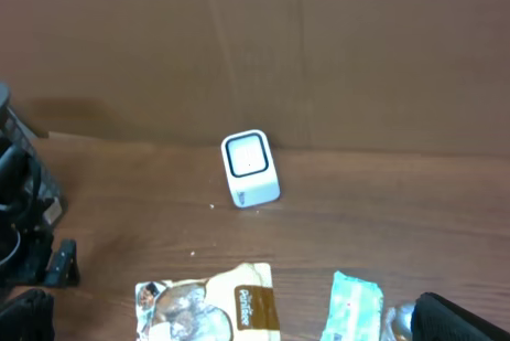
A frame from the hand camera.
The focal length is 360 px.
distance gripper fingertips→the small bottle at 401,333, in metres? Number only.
0.336
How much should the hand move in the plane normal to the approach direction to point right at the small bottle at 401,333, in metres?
0.162 right; 0.223 down
